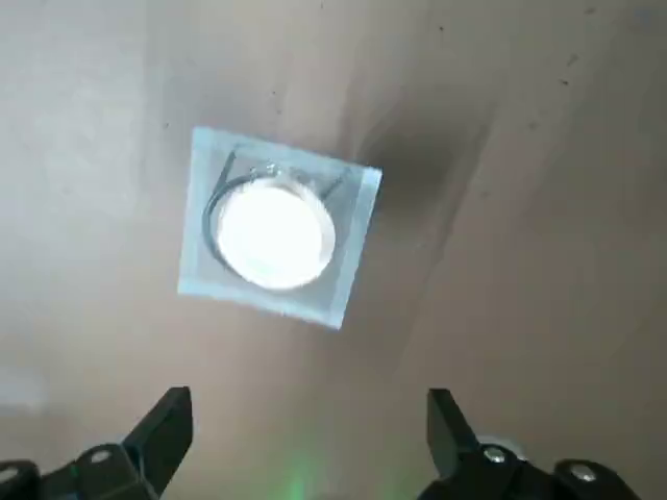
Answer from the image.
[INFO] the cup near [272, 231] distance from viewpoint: 289 millimetres
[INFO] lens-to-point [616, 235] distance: 411 millimetres
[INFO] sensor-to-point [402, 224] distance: 416 millimetres
